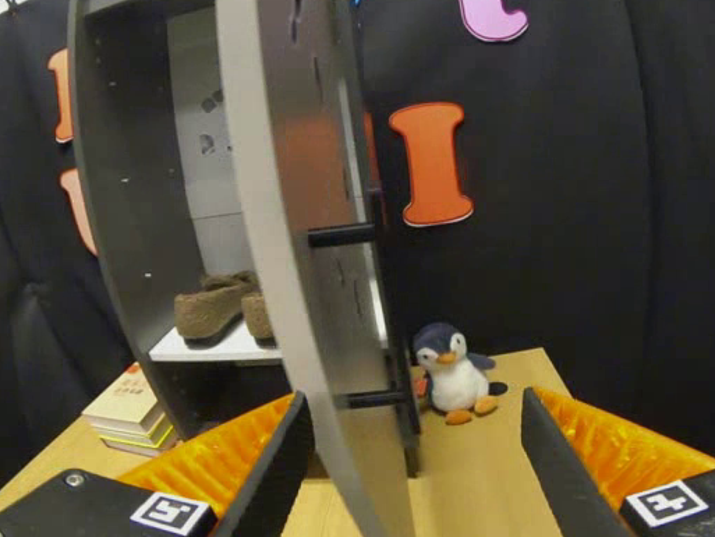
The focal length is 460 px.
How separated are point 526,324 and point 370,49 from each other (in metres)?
0.775

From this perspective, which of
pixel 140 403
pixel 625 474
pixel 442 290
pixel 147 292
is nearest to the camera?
pixel 625 474

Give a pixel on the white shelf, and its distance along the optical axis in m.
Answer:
(226, 352), 0.588 m

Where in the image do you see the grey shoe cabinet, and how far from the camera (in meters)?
(127, 148), 0.593 meters

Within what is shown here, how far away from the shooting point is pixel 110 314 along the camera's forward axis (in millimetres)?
1078

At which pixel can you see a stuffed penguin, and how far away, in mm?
(456, 373), 757 mm

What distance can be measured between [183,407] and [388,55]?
837mm

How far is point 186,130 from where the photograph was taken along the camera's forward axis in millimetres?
759

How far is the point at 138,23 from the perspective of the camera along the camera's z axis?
58.4 cm

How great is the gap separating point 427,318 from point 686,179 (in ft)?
2.250

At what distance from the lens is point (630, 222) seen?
0.881m

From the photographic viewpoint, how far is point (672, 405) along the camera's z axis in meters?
0.937

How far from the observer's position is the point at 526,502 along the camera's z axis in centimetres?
55.1

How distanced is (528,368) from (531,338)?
16.2cm

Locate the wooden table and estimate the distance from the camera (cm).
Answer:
(482, 525), 53.2 cm

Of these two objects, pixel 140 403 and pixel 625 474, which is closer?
pixel 625 474

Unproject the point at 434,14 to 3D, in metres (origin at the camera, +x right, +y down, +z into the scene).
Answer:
(0.146, -0.591, 0.787)

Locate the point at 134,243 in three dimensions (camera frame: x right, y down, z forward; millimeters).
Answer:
(-325, -31, 608)

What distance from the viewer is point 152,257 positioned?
2.149 ft

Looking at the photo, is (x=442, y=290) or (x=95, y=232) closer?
(x=95, y=232)

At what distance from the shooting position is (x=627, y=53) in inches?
29.38
